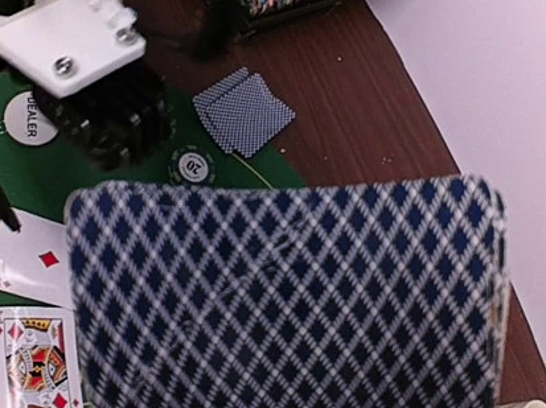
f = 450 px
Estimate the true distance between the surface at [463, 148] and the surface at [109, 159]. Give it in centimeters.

That's roughly 56.8 centimeters.

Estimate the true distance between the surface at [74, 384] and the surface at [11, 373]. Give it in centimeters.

That's roughly 4.5 centimeters.

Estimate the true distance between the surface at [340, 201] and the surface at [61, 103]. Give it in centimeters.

That's roughly 12.6 centimeters.

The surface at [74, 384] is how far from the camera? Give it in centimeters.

It's roughly 27.2 centimeters from the lens.

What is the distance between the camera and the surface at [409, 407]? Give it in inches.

Around 2.1 inches.

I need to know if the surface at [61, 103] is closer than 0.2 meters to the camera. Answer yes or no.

Yes

